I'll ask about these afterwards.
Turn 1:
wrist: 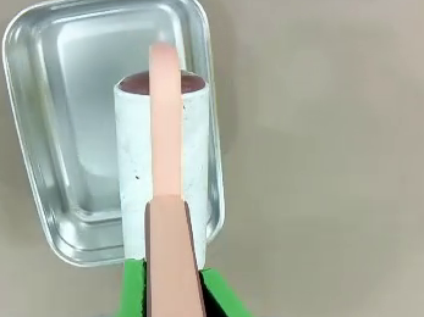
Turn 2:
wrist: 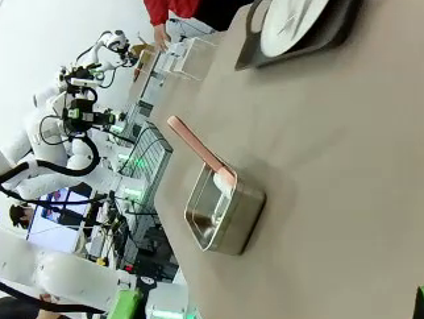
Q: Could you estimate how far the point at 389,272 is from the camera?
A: It's roughly 40.8 centimeters from the lens.
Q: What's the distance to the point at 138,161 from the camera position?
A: Estimated at 266.2 centimeters.
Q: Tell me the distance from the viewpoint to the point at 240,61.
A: It's roughly 102.5 centimeters from the lens.
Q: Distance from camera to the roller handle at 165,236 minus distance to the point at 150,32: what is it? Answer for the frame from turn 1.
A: That's about -16.1 centimeters.
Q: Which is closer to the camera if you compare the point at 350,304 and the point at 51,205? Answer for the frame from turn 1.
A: That would be the point at 51,205.
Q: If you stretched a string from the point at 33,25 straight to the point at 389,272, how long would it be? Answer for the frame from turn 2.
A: About 455.5 centimeters.
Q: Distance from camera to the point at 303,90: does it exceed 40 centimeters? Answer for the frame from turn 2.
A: Yes
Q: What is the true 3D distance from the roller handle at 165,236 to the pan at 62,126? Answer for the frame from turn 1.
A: Roughly 20.3 centimeters.
